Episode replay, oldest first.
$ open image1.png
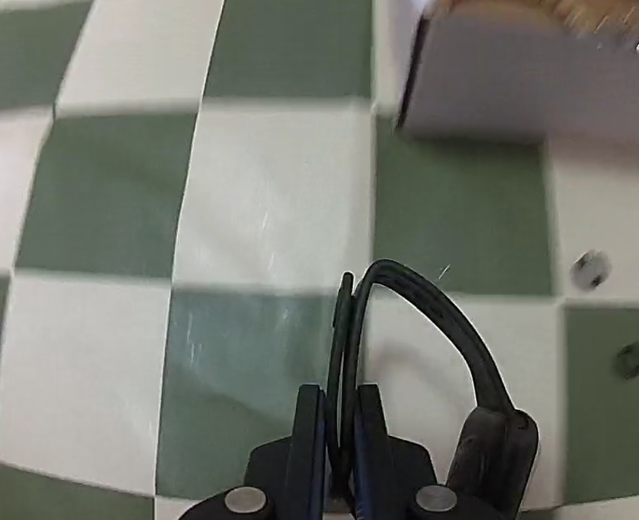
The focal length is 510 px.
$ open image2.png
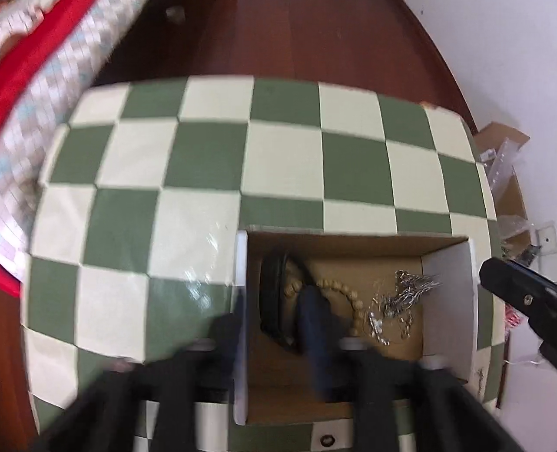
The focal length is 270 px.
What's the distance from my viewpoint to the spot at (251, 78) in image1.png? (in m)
0.219

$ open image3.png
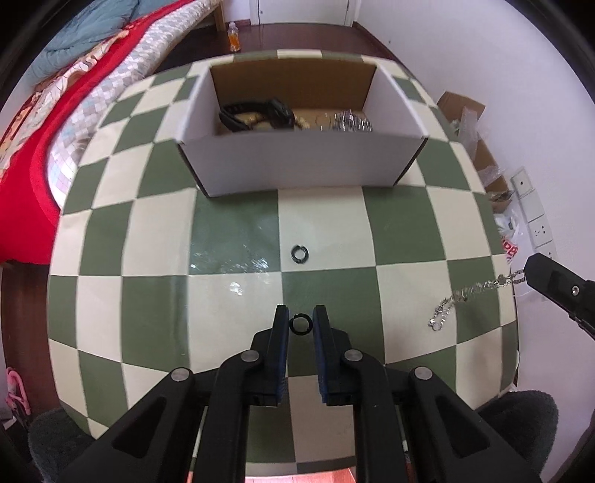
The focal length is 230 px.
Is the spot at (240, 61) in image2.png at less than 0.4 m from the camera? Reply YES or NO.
NO.

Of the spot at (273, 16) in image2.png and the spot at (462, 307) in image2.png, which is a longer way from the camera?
spot at (273, 16) in image2.png

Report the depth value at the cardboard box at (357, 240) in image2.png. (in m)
0.177

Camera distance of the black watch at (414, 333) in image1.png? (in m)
0.186

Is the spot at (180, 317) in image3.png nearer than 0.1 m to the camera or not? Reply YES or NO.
NO.

